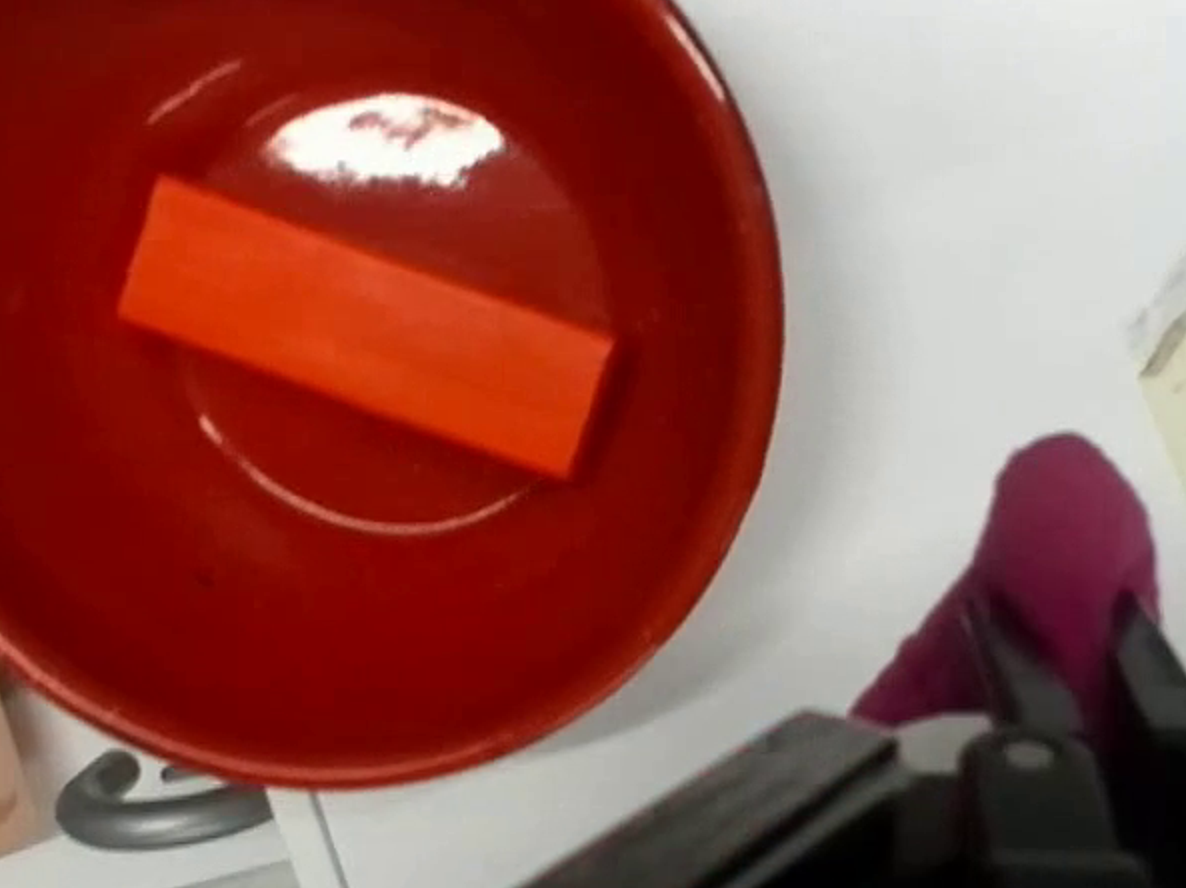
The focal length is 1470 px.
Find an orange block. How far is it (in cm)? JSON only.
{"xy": [409, 347], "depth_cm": 27.3}
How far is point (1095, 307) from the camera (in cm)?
28.6
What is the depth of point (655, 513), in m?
0.275
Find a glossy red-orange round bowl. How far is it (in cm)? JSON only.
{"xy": [303, 17], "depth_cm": 26.2}
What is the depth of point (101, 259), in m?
0.273
